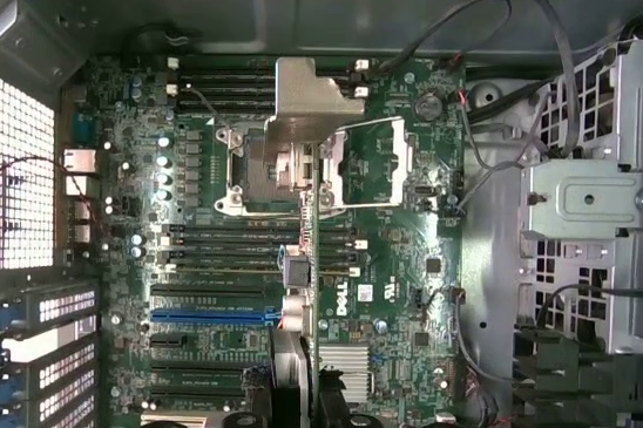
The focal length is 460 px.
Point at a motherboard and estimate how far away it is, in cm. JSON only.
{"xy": [203, 240], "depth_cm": 36.2}
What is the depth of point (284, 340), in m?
0.153
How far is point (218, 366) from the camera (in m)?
0.366
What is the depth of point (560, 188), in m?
0.277
